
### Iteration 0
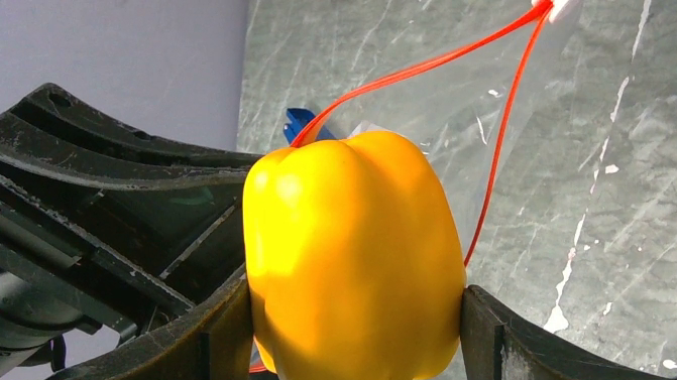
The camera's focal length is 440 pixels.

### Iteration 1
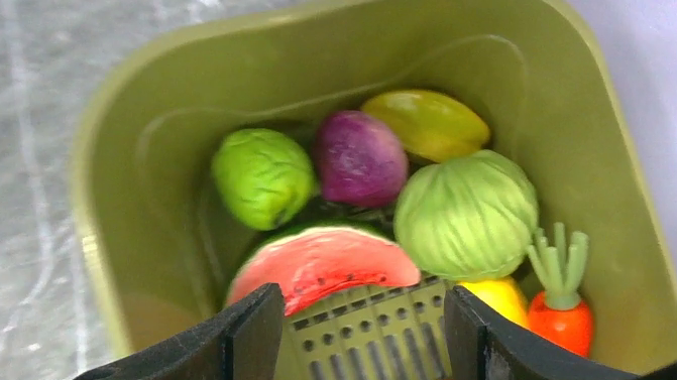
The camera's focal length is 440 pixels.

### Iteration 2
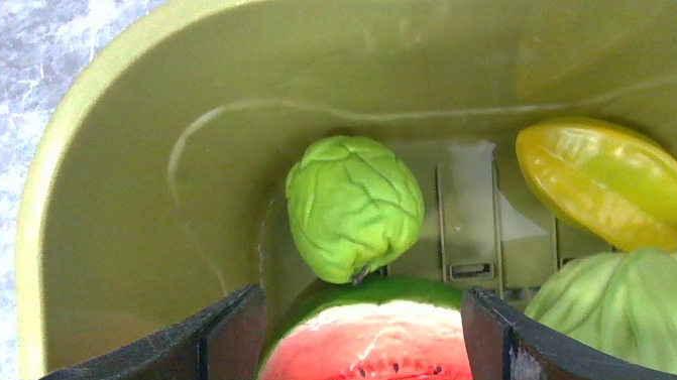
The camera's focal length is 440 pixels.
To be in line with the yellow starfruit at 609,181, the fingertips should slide 11 cm right.
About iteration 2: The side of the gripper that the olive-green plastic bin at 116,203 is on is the left.
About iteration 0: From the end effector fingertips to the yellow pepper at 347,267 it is 4 cm.
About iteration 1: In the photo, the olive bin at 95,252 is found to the left of the gripper.
